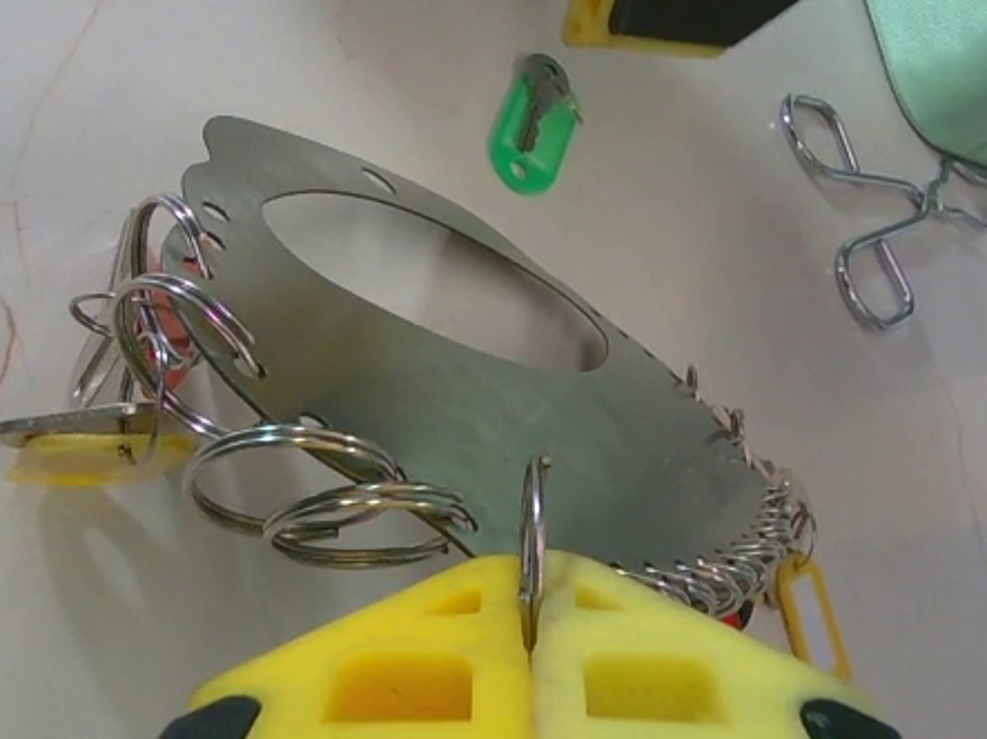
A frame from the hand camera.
Q1. Suppose the planner flips the frame vertically. Which side, right or left, holds the yellow tag at (805,606)?
A1. right

Q2. If a bug swapped left and right in a detector, which object would it wrongly call the right one, the yellow tag at (805,606) or the green key tag at (538,121)?
A2. the green key tag

